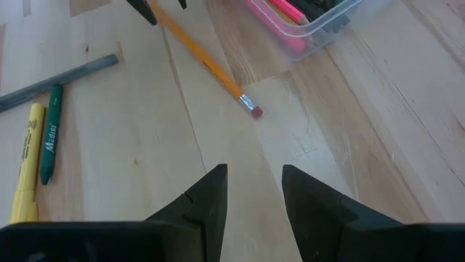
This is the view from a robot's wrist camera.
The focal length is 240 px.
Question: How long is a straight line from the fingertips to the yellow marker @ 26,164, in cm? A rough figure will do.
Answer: approximately 19 centimeters

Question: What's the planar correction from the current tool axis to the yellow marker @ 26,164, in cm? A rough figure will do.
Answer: 17 centimeters left and 3 centimeters down

